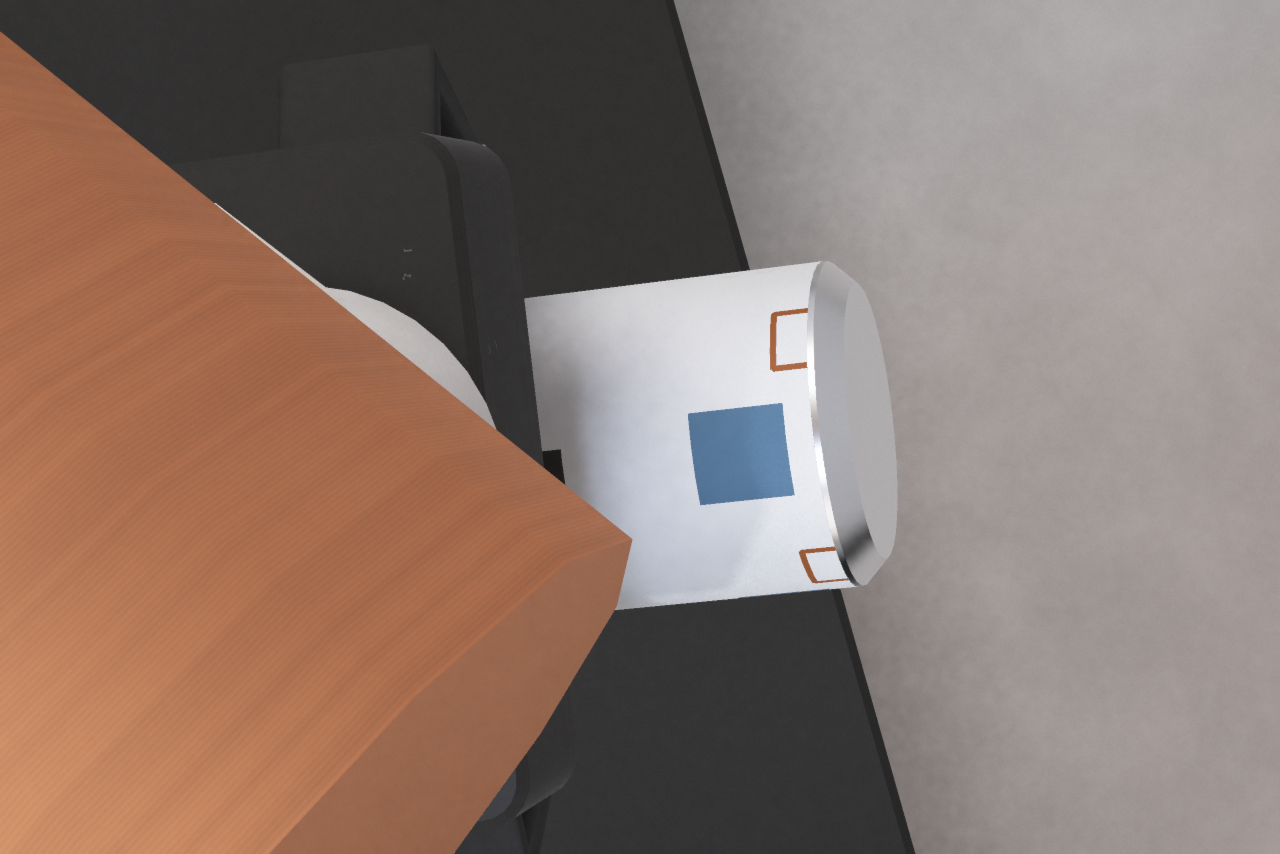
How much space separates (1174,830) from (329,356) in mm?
1124

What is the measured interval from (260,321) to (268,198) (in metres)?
0.17

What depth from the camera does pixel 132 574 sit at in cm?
21.1

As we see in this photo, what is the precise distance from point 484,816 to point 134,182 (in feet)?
0.56

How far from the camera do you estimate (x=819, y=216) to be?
136.6cm

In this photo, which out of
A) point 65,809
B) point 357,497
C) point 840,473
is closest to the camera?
point 65,809

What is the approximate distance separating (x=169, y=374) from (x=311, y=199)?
0.18 metres

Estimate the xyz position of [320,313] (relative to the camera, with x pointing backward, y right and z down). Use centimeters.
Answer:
(-25.1, -2.8, -1.0)

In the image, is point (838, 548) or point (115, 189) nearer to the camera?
point (115, 189)

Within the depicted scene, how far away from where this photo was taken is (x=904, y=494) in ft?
4.41

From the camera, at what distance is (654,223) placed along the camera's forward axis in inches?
25.48

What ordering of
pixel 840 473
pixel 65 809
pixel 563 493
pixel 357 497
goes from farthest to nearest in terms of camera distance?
pixel 840 473 > pixel 563 493 > pixel 357 497 > pixel 65 809

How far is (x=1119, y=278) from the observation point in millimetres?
1352

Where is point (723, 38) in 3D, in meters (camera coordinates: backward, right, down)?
(-1.382, 0.040, -0.188)

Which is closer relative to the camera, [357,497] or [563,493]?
[357,497]

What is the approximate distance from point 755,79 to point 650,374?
94.5cm

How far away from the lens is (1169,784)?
1.32 meters

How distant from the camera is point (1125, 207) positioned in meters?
1.36

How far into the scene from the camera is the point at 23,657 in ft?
0.68

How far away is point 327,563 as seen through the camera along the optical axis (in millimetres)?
218

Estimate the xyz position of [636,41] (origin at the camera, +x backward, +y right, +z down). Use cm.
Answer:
(-65.4, -0.1, -8.8)

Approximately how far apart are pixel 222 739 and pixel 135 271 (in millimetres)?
45
